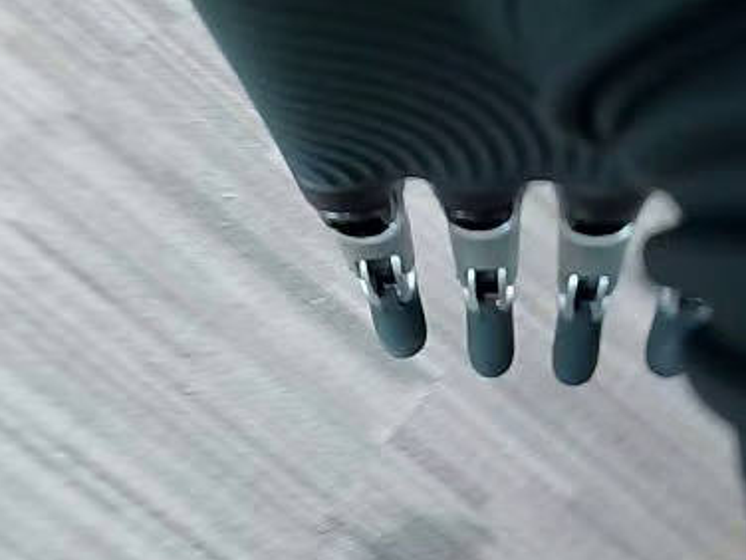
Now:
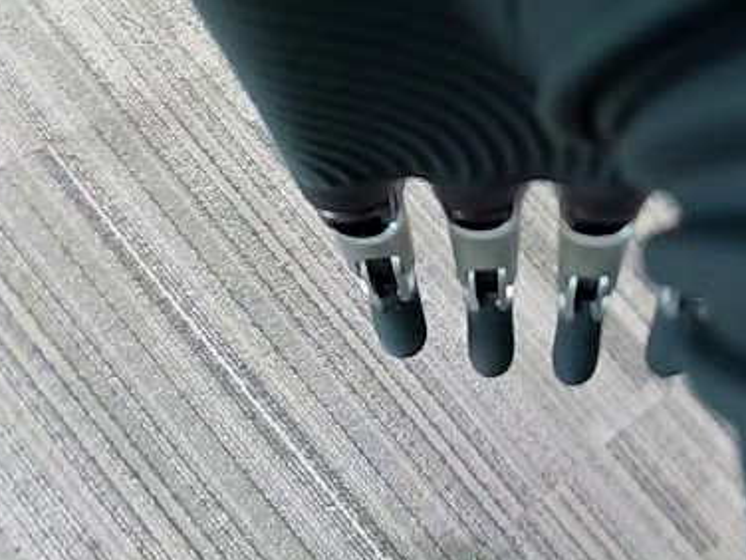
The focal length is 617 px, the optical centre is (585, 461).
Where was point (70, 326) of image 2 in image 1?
out of view
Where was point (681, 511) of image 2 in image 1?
[462, 480]
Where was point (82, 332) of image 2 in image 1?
out of view
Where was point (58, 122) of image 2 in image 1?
out of view
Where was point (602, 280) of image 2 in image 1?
on the gripper
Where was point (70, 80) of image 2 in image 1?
out of view
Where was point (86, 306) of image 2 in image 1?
out of view
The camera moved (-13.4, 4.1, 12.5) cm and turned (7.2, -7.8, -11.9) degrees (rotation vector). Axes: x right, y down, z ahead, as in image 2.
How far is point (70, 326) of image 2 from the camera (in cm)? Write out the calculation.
Match in image 1: out of view, so can't triangulate
Depth by eye ≈ 45.7 cm
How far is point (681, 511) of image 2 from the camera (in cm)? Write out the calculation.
Match in image 1: (462, 480)
Lens distortion: small
Without the rotation = (462, 480) rotated by (-7.2, 7.8, 11.9) degrees = (537, 540)
Parallax in x = 537 - 681 = -144 px
Pixels from centre = 537 - 585 = -48 px
Depth = (focal length · move right - pixels from centre · move ahead) / parallax = (617 · (-13.4) - (-48) · 12.5) / (-144) = (-8267.8 - (-600)) / (-144) = -7667.8 / (-144) = 53.2 cm
